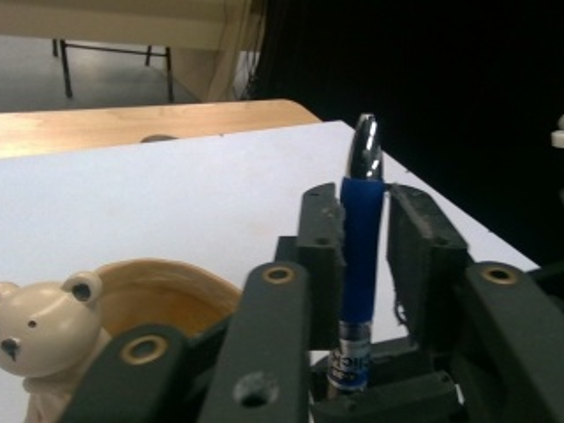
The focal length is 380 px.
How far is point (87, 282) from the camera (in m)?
0.107
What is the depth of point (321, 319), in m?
0.077
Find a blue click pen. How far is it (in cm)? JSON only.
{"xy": [362, 189], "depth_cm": 9.5}
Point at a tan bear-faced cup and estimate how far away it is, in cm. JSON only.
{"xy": [55, 321], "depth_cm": 10.1}
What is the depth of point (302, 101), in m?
1.428
